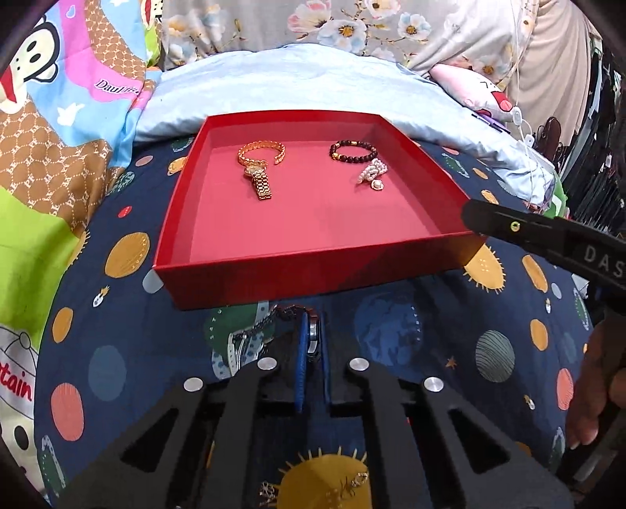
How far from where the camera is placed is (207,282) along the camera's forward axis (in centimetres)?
12.5

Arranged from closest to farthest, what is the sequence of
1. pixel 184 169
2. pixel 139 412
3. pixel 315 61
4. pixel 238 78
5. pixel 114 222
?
pixel 139 412
pixel 184 169
pixel 114 222
pixel 238 78
pixel 315 61

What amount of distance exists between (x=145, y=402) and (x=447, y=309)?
0.737 ft

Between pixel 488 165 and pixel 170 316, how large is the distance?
2.063ft

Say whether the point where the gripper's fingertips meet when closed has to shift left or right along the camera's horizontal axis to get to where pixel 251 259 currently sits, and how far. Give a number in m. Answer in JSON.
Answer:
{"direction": "left", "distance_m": 0.031}

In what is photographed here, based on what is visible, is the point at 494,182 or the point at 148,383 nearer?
the point at 148,383

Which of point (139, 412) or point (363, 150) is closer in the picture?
point (139, 412)

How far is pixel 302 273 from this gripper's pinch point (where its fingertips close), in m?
0.03

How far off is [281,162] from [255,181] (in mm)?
59

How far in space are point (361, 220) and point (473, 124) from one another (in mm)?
622

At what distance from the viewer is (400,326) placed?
154 millimetres

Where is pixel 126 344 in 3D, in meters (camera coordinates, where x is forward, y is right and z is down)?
(0.121, -0.129, 0.062)

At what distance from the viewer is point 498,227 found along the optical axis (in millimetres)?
100

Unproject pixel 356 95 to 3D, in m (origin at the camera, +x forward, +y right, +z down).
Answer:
(0.405, 0.087, -0.320)

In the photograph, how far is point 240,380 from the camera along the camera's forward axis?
0.07m

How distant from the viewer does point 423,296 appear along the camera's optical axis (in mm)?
171

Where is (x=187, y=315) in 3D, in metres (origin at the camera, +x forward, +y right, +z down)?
(0.143, -0.085, 0.041)

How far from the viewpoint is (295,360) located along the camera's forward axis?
7.9 cm

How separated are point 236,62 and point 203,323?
88.8 centimetres

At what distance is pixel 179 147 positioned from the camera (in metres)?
0.29

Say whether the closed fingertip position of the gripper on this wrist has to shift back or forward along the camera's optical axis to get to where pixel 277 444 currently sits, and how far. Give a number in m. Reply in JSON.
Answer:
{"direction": "back", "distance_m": 0.029}

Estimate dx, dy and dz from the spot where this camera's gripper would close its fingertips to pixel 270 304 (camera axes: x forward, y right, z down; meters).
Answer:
(0.026, -0.028, -0.001)

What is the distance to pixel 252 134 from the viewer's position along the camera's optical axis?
281 millimetres

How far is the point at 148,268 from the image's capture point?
162 millimetres

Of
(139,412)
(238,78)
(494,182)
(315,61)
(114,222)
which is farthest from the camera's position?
(315,61)

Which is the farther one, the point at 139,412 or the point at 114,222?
the point at 114,222

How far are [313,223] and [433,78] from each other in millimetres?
1199
